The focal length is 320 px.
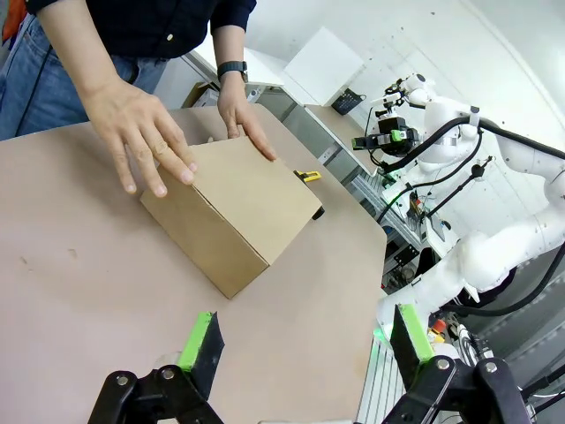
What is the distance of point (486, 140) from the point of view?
2745 millimetres

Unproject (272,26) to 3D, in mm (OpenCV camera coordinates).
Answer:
(-88, -1615, 2386)

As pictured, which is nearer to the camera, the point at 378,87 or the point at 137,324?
the point at 137,324

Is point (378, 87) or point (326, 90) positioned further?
point (378, 87)

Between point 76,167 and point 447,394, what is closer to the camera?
point 447,394

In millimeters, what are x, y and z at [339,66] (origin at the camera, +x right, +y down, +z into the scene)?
(382, -1010, 1977)

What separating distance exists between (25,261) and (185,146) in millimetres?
217

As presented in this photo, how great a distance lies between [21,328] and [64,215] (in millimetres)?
144

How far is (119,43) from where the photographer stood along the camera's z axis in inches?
18.10

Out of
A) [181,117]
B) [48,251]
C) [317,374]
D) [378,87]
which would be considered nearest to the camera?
[48,251]

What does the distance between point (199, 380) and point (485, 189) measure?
3684 millimetres

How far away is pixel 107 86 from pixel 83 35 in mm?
86

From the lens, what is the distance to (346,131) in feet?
7.037

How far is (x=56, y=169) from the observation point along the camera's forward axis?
0.328 m

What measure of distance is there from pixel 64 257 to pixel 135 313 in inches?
3.75

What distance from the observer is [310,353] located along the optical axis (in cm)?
43.0

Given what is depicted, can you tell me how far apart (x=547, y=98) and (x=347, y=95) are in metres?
2.244

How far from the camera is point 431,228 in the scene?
2100mm

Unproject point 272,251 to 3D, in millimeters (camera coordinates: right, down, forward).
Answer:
(-12, 41, 376)

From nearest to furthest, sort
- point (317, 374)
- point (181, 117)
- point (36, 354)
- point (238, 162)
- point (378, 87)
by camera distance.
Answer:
point (36, 354)
point (317, 374)
point (238, 162)
point (181, 117)
point (378, 87)

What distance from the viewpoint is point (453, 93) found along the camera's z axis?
8.918 ft

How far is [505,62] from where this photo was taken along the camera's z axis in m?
2.380

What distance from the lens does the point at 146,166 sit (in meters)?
0.320
